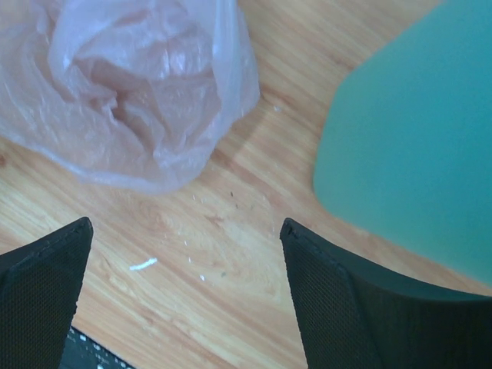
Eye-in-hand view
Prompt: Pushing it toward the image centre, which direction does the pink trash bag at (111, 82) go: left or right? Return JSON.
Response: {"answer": "right"}

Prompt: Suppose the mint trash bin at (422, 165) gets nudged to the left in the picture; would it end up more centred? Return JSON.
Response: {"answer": "yes"}

